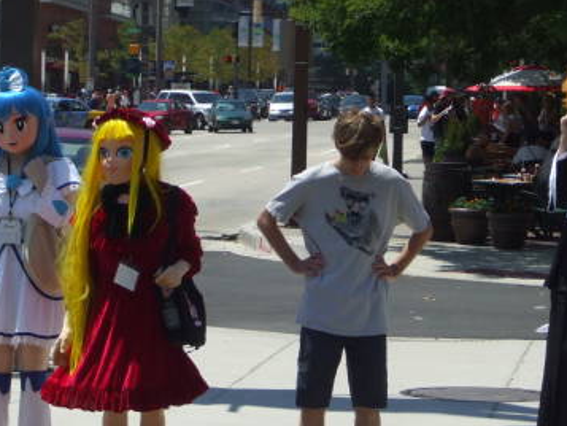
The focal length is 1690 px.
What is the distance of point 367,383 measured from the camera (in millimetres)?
7025

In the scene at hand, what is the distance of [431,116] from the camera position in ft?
112

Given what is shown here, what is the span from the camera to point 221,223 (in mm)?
26619

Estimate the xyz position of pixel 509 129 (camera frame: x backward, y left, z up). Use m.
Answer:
(-31.99, -4.26, 1.57)

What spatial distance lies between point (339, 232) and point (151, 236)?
30.9 inches

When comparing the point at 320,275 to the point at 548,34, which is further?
the point at 548,34

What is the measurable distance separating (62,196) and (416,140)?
178 ft

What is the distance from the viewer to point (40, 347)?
24.6ft

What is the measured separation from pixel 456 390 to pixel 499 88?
24.4 meters

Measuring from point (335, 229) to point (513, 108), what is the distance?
2751 cm

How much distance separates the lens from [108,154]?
710 cm

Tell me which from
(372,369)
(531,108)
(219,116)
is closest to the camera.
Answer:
(372,369)

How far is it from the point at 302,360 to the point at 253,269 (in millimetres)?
12127

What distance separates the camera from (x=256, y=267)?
1947 centimetres

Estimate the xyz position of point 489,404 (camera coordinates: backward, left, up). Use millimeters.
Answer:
(-10014, -1226, -1136)

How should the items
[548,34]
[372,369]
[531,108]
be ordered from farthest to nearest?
[531,108]
[548,34]
[372,369]

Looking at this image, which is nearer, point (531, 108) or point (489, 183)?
point (489, 183)

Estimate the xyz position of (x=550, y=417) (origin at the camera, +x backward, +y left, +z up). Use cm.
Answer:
(-765, -121, -92)

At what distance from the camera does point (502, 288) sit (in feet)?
57.3

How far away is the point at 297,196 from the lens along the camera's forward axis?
23.1 ft

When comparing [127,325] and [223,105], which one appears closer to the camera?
[127,325]

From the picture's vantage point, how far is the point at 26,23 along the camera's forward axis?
39.2 ft

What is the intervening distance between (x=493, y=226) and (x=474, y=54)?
3497mm
